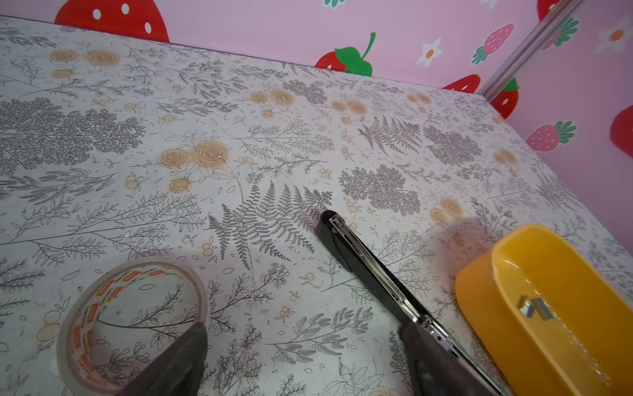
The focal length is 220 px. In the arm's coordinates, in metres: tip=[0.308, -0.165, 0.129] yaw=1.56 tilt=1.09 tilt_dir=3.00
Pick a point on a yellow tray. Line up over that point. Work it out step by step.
Yellow tray: pixel (565, 355)
Where the gripper would land: (270, 355)
Offset right in the image ~ 0.358 m
Offset up in the image ~ 0.002 m
Image right, in the arm's axes = (cos(yaw), sin(yaw)) = (cos(1.56), sin(1.56)) = (0.011, 1.000)
Image up, in the arm's axes = (-sin(yaw), cos(yaw)) = (-1.000, 0.011)
Move = offset right * image right + offset up * image up = 0.358 * (0.011, 1.000) + 0.002 * (-1.000, 0.011) = (0.002, 0.358) m
Goal = tip + move = (0.308, -0.165) + (0.002, 0.358) = (0.310, 0.193) m
Length of the move = sqrt(0.002**2 + 0.358**2) = 0.358 m
Lined up before moving (within 0.02 m)? 0.358 >= 0.02, so no
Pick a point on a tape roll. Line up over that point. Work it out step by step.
Tape roll: pixel (143, 303)
Where the gripper would land: (270, 355)
Offset right in the image ~ -0.110 m
Offset up in the image ~ 0.036 m
Image right, in the arm's axes = (cos(yaw), sin(yaw)) = (cos(1.56), sin(1.56)) = (0.011, 1.000)
Image up, in the arm's axes = (-sin(yaw), cos(yaw)) = (-1.000, 0.011)
Move = offset right * image right + offset up * image up = -0.110 * (0.011, 1.000) + 0.036 * (-1.000, 0.011) = (-0.037, -0.110) m
Goal = tip + move = (0.308, -0.165) + (-0.037, -0.110) = (0.271, -0.275) m
Length of the move = sqrt((-0.037)**2 + (-0.110)**2) = 0.116 m
Lined up before moving (within 0.02 m)? 0.116 >= 0.02, so no
